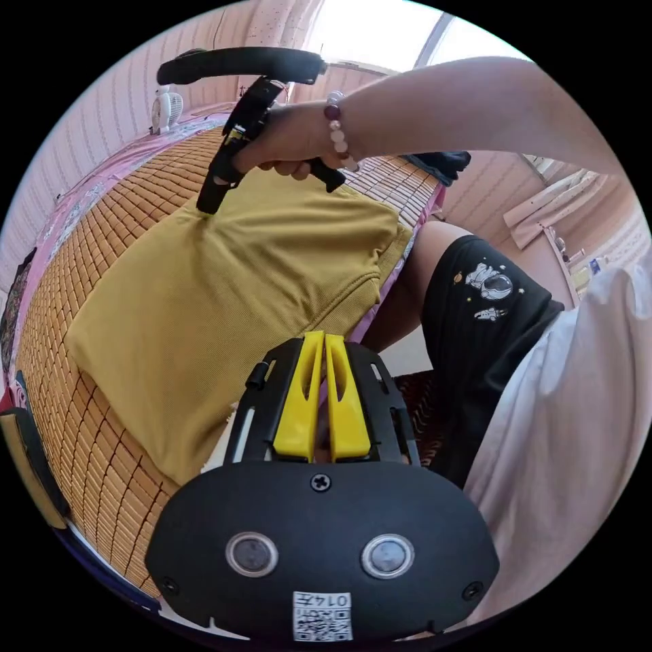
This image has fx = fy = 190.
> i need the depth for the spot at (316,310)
8 inches
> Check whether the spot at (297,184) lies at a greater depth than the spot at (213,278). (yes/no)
yes
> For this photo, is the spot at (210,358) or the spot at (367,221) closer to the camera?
the spot at (210,358)
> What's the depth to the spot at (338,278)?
9 inches
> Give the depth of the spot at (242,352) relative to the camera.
7 inches
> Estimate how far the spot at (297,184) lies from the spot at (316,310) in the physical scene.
10 inches
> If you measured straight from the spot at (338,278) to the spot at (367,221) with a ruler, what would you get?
5 inches
